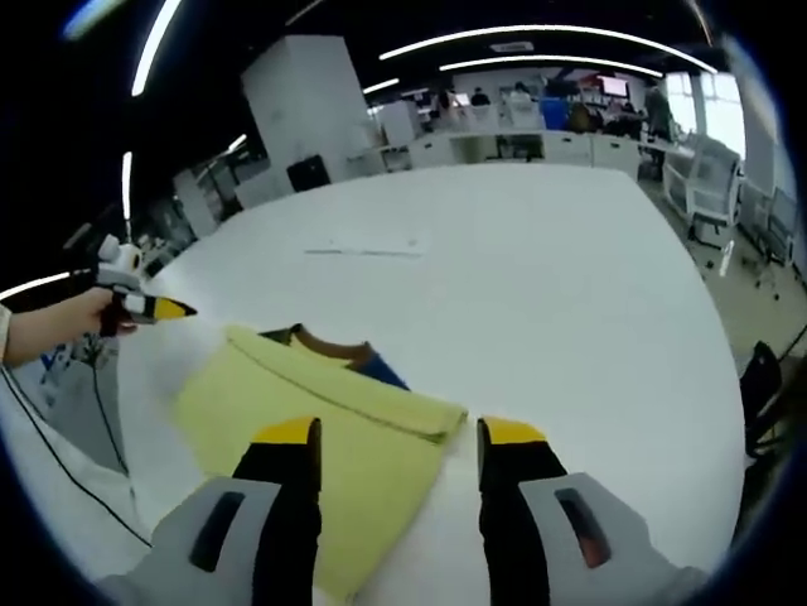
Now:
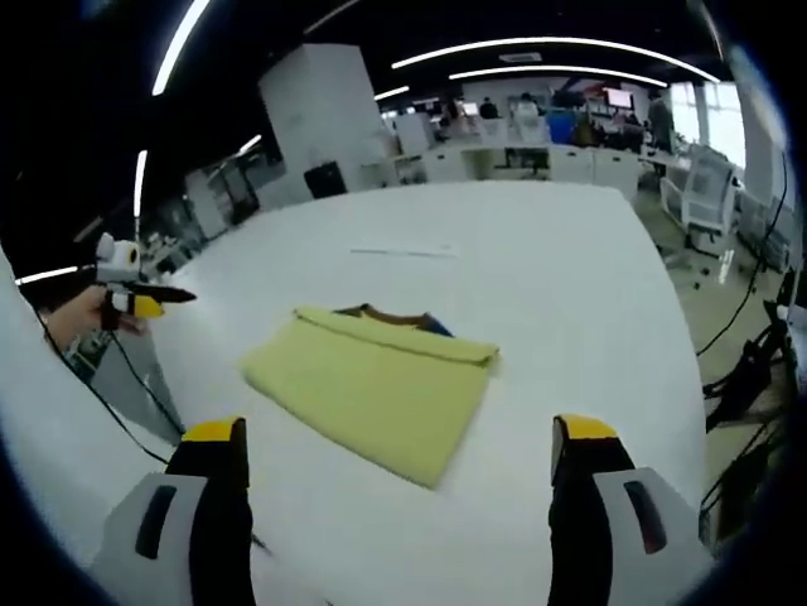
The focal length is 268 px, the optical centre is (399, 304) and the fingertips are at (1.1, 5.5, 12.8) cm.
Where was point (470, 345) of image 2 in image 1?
[420, 404]
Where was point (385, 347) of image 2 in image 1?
[307, 393]
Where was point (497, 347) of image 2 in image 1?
[463, 411]
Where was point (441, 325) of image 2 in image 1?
[384, 361]
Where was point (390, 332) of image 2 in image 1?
[314, 371]
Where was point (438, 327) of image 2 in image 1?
[378, 365]
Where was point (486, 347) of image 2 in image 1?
[444, 412]
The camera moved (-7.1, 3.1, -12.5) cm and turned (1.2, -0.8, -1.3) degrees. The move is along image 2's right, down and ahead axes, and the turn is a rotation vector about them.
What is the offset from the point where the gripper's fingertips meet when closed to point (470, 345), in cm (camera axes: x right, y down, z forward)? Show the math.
Same point in image 1: (420, 404)
Lens distortion: small
Without the rotation = (420, 404) rotated by (-1.2, 0.8, 1.3) degrees = (422, 411)
Disparity in y = 411 − 345 = 66 px
Pixels from centre = 411 − 304 = 107 px
Depth = (focal length × move down − pixels from centre × move ahead) ÷ disparity = (268 × 3.1 − 107 × (-12.5)) ÷ 66 = (830.8 − (-1337.5)) ÷ 66 = 2168.3 ÷ 66 = 32.9 cm
Right of the camera ≈ 9.0 cm
Down from the camera ≈ 5.2 cm
From the fingertips = (right, down, depth) − fingertips = (9.0, 5.2, 32.9) − (1.1, 5.5, 12.8) = (7.9, -0.3, 20.1) cm
Between the fingers? no
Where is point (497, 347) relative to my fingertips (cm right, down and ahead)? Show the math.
Same point in image 1: (463, 411)
Lens distortion: small
Without the rotation = (463, 411) rotated by (-1.2, 0.8, 1.3) degrees = (465, 419)
Disparity in y = 419 − 347 = 72 px
Pixels from centre = 419 − 304 = 115 px
Depth = (focal length × move down − pixels from centre × move ahead) ÷ disparity = (268 × 3.1 − 115 × (-12.5)) ÷ 72 = (830.8 − (-1437.5)) ÷ 72 = 2268.3 ÷ 72 = 31.5 cm
Right of the camera ≈ 12.2 cm
Down from the camera ≈ 5.4 cm
From the fingertips = (right, down, depth) − fingertips = (12.2, 5.4, 31.5) − (1.1, 5.5, 12.8) = (11.1, -0.1, 18.7) cm
Between the fingers? no
